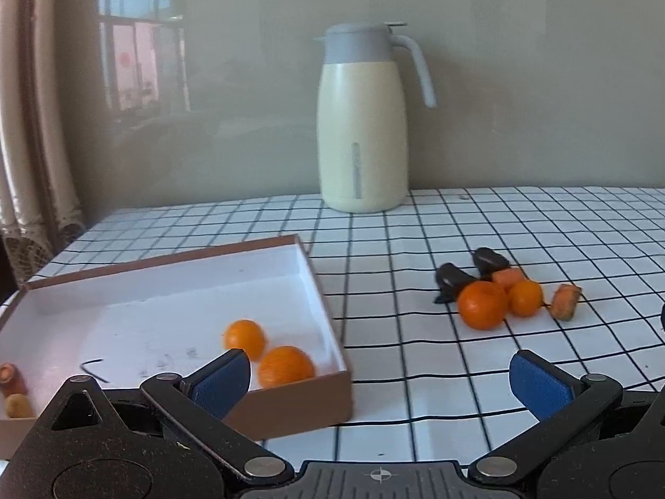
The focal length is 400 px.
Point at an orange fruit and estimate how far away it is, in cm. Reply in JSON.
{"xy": [482, 301], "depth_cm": 30.9}
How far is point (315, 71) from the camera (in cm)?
58.5
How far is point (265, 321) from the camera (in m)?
0.337
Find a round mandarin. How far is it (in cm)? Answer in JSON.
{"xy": [527, 294], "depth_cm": 33.0}
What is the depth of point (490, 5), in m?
0.543
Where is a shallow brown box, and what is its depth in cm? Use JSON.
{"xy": [127, 323], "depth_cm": 32.8}
